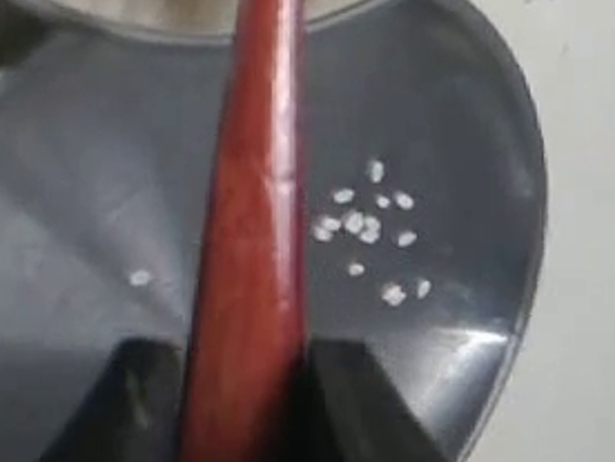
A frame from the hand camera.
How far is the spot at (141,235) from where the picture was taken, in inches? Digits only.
9.1
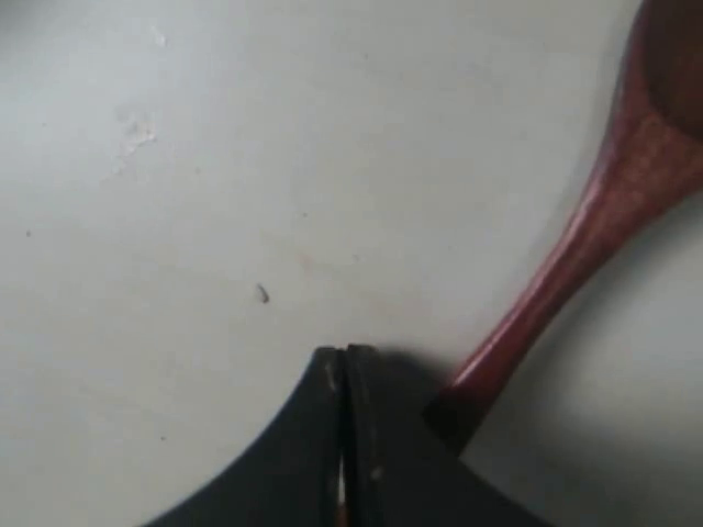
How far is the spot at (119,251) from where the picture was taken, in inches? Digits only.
5.5
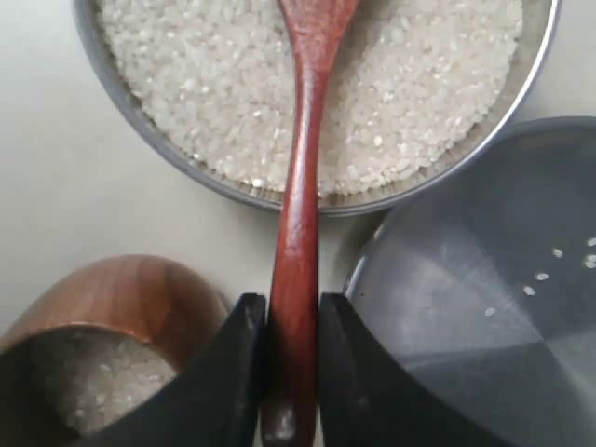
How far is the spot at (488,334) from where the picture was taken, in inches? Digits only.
8.3
